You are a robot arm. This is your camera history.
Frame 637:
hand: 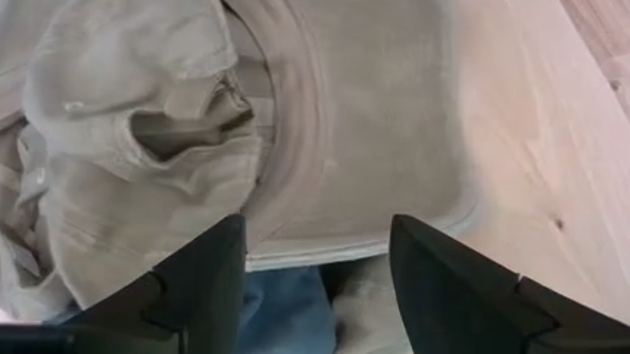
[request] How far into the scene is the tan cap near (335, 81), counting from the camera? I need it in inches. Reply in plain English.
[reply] Close to 9.4 in.
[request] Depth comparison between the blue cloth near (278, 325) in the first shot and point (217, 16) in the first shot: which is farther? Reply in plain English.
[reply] It's the blue cloth near (278, 325) in the first shot.
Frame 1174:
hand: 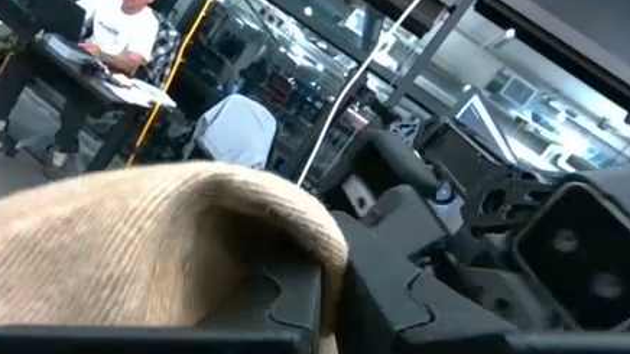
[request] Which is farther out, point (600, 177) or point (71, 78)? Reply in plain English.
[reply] Farther: point (71, 78)
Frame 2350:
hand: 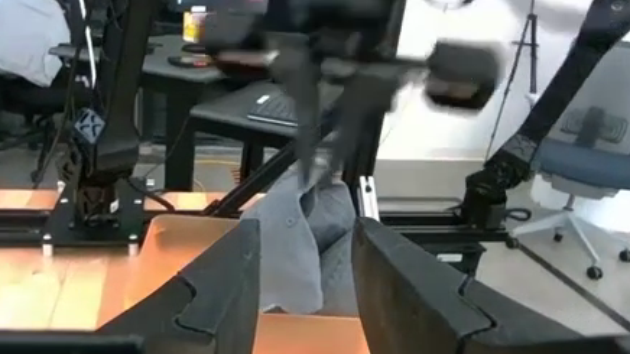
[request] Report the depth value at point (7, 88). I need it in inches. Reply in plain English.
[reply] The camera is 107.1 in from point (7, 88).
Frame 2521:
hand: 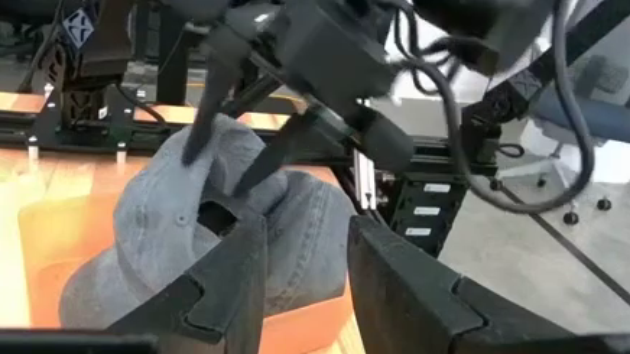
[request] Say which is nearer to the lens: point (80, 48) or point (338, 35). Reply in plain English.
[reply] point (338, 35)
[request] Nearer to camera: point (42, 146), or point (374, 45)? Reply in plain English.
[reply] Point (374, 45), by the look of it.
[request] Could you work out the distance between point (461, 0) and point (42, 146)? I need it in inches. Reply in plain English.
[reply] Around 21.0 in, point to point.
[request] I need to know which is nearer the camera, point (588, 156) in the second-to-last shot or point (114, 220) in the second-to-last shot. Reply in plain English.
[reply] Point (114, 220) in the second-to-last shot is in front.
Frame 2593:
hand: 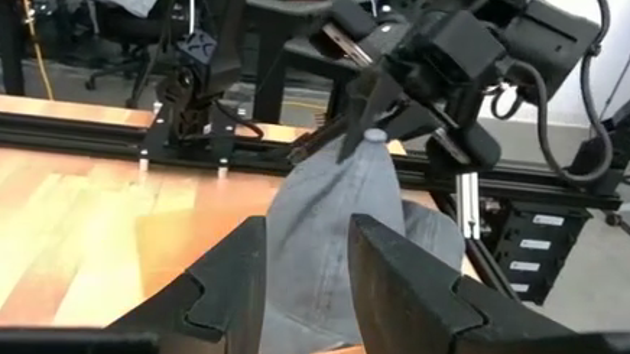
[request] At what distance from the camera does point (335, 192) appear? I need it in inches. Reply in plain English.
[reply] Looks like 14.1 in.
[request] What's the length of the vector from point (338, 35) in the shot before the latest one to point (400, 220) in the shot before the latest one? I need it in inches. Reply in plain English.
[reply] Estimated: 24.4 in.
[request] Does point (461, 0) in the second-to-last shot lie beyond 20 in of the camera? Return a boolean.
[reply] False
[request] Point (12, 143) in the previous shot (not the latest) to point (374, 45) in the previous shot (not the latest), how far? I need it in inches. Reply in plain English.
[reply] Around 21.3 in.
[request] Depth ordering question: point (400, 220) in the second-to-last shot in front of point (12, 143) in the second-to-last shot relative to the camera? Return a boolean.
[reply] False
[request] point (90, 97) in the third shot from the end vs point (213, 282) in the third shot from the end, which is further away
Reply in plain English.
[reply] It would be point (90, 97) in the third shot from the end.
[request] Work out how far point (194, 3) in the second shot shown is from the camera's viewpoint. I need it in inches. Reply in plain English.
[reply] It's about 132.6 in away.
